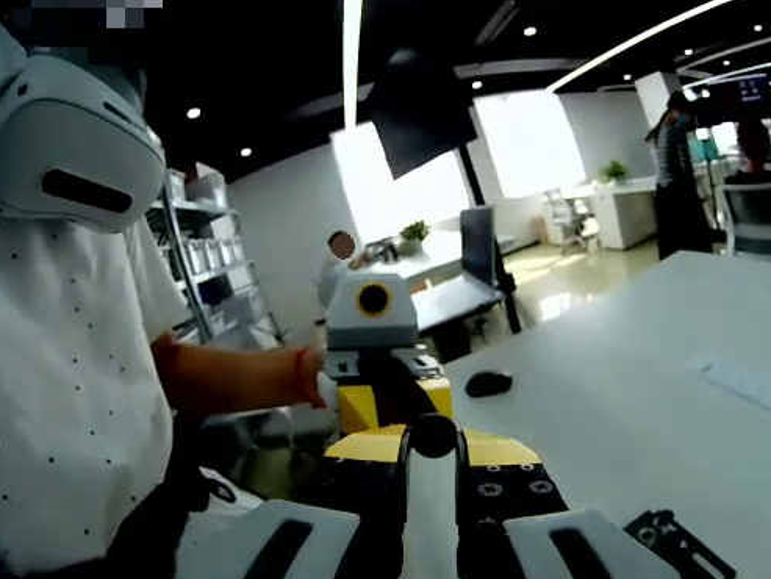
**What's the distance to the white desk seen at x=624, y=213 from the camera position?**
About 340.9 cm

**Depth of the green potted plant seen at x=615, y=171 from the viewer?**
About 369.7 cm

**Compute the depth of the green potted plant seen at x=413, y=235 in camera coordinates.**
About 328.1 cm

